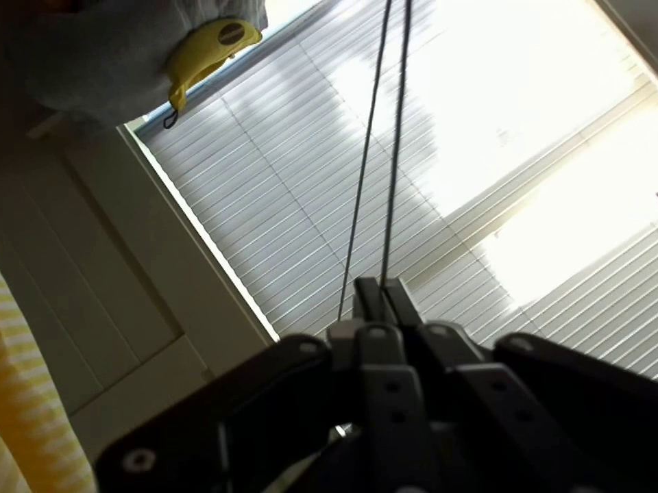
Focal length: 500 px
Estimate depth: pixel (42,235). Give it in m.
0.909 metres
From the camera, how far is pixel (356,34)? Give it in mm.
999 millimetres
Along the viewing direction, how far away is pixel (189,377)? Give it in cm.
89.5 centimetres
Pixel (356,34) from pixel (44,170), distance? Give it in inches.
25.9 inches
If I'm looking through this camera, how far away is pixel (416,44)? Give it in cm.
100.1 centimetres
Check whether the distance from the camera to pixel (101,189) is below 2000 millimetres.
yep
